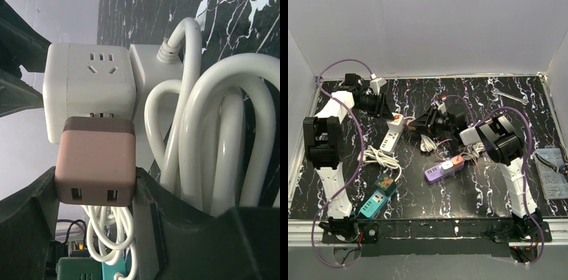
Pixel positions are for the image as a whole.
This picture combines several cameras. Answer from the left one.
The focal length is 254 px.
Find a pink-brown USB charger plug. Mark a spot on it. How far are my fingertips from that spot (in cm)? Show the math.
Where the fingertips would meet: pixel (95, 172), depth ≈ 14.9 cm
Pink-brown USB charger plug: pixel (95, 157), depth ≈ 12.6 cm
Forward = object depth - fingertip depth = 12.6 - 14.9 = -2.3 cm
Right of the fingertips ≈ 0.1 cm
Down from the fingertips ≈ -1.0 cm
Total distance = √(forward² + right² + down²) = √((-2.3)² + 0.1² + (-1.0)²) = 2.5 cm
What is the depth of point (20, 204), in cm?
8.8
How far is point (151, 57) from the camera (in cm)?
16.7
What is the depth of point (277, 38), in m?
0.097
